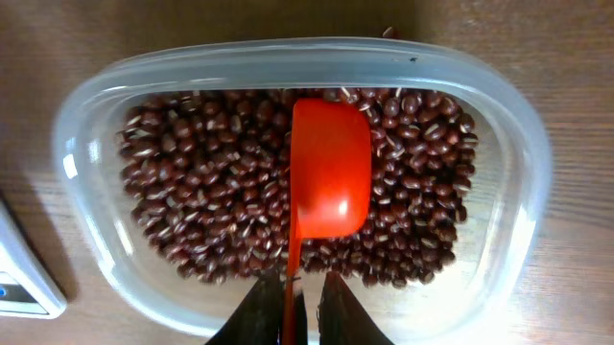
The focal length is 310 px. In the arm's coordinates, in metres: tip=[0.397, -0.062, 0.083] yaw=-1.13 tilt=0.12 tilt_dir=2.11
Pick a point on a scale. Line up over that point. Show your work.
Scale: at (23, 287)
Spot straight below the gripper: (312, 236)
Offset right in the picture ≈ -0.224 m
Offset up in the picture ≈ -0.110 m
Picture right, in the arm's axes = (cos(yaw), sin(yaw)) = (cos(-1.13), sin(-1.13)) = (0.427, -0.904)
Picture up, in the arm's axes = (-sin(yaw), cos(yaw)) = (0.904, 0.427)
Move = offset right × picture right + offset up × picture up = -0.224 × (0.427, -0.904) + (-0.110) × (0.904, 0.427) = (-0.195, 0.156) m
New position = tip + move = (0.397, -0.062) + (-0.195, 0.156) = (0.202, 0.094) m
Length of the move = √((-0.195)² + 0.156²) = 0.250 m
Lined up before moving (within 0.02 m)? 0.250 ≥ 0.02, so no
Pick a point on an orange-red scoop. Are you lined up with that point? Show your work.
Orange-red scoop: at (329, 168)
Spot straight below the gripper: (312, 236)
Offset right in the picture ≈ 0.005 m
Offset up in the picture ≈ 0.027 m
Picture right, in the arm's axes = (cos(yaw), sin(yaw)) = (cos(-1.13), sin(-1.13)) = (0.427, -0.904)
Picture up, in the arm's axes = (-sin(yaw), cos(yaw)) = (0.904, 0.427)
Move = offset right × picture right + offset up × picture up = 0.005 × (0.427, -0.904) + 0.027 × (0.904, 0.427) = (0.027, 0.007) m
New position = tip + move = (0.397, -0.062) + (0.027, 0.007) = (0.424, -0.055) m
Length of the move = √(0.027² + 0.007²) = 0.028 m
Lined up (within 0.02 m)? 0.028 ≥ 0.02, so no
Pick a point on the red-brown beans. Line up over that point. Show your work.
Red-brown beans: at (200, 192)
Spot straight below the gripper: (312, 236)
Offset right in the picture ≈ -0.046 m
Offset up in the picture ≈ 0.010 m
Picture right, in the arm's axes = (cos(yaw), sin(yaw)) = (cos(-1.13), sin(-1.13)) = (0.427, -0.904)
Picture up, in the arm's axes = (-sin(yaw), cos(yaw)) = (0.904, 0.427)
Move = offset right × picture right + offset up × picture up = -0.046 × (0.427, -0.904) + 0.010 × (0.904, 0.427) = (-0.011, 0.046) m
New position = tip + move = (0.397, -0.062) + (-0.011, 0.046) = (0.386, -0.016) m
Length of the move = √((-0.011)² + 0.046²) = 0.047 m
Lined up before moving (within 0.02 m)? 0.047 ≥ 0.02, so no
